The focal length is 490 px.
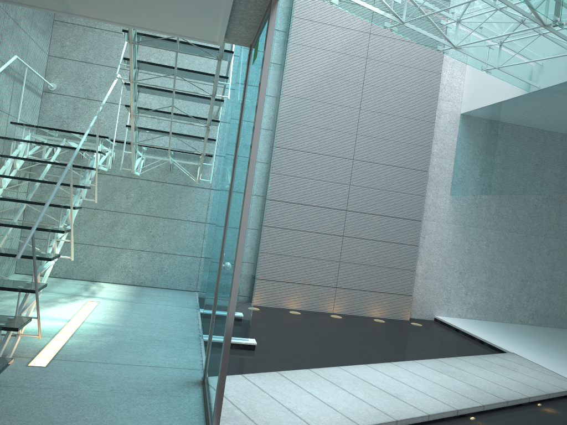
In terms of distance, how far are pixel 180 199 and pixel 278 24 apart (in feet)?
8.19

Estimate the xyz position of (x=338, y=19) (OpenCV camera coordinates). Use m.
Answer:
(0.65, -2.12, 5.89)

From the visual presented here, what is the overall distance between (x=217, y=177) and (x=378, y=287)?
2.63 meters

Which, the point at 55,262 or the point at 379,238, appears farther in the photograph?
the point at 379,238

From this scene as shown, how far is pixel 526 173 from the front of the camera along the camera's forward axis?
5.00 m

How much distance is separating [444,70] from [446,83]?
6.8 inches

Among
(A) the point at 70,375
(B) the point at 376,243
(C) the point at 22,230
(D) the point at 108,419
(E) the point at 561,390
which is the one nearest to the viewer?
(D) the point at 108,419

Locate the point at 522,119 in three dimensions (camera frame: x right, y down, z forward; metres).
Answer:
(2.52, -0.80, 5.18)

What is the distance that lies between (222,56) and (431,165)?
3.70 metres

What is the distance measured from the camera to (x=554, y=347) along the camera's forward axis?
5.34 meters

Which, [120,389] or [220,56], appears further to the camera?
[220,56]

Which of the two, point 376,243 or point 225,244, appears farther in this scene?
point 376,243

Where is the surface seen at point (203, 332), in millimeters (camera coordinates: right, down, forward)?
(-580, 996, 3558)

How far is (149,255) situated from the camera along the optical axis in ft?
18.5

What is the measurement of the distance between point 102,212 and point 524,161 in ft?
15.0

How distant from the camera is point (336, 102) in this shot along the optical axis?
5.89m

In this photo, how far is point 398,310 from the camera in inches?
237

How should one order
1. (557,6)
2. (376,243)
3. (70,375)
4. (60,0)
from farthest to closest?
(376,243) > (557,6) > (70,375) > (60,0)

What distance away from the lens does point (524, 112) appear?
203 inches

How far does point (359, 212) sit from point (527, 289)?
8.78 ft

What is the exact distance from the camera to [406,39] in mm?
6066

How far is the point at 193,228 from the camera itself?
225 inches

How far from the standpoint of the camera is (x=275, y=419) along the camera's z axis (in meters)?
2.53
